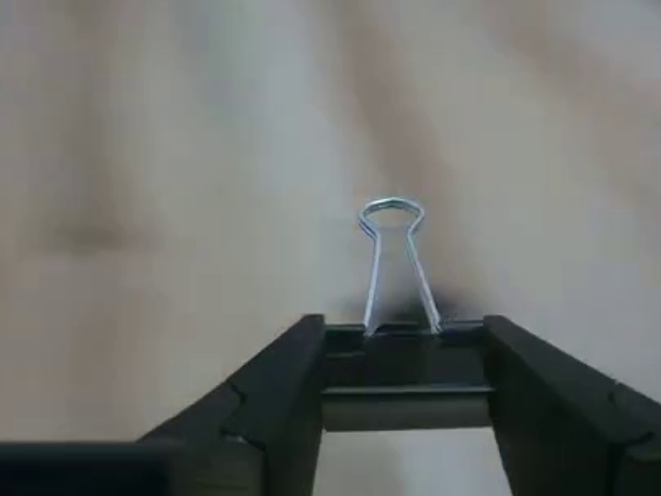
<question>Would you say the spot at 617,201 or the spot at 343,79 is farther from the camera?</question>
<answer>the spot at 343,79</answer>
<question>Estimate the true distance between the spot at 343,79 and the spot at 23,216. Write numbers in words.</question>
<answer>one hundred forty-eight millimetres</answer>
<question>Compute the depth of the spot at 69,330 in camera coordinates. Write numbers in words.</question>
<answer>one hundred ninety-two millimetres</answer>
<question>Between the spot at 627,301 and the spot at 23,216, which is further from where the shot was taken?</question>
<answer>the spot at 23,216</answer>
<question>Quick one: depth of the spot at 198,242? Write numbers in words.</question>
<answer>two hundred seven millimetres</answer>
